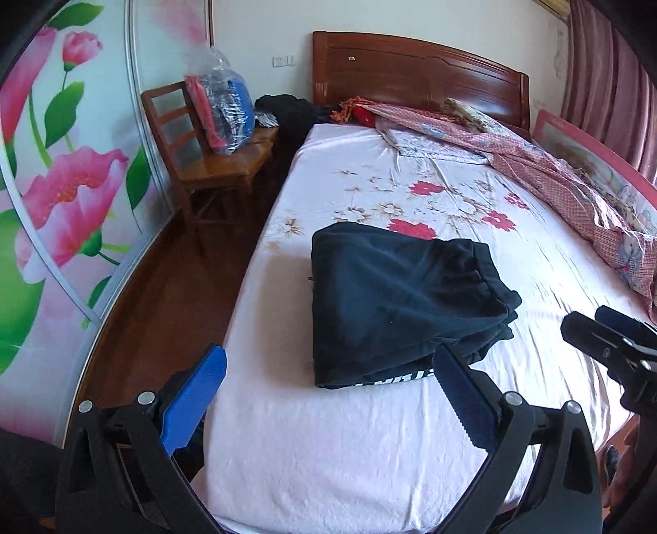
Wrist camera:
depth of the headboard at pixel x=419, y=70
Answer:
50.3 in
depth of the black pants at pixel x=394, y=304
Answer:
12.5 in
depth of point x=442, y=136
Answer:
39.4 in
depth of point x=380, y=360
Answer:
10.3 in
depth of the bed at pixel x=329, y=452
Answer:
9.4 in
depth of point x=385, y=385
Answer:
11.6 in
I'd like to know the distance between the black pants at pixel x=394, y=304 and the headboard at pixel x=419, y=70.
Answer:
74.0 in
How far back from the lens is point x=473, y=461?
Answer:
8.4 in
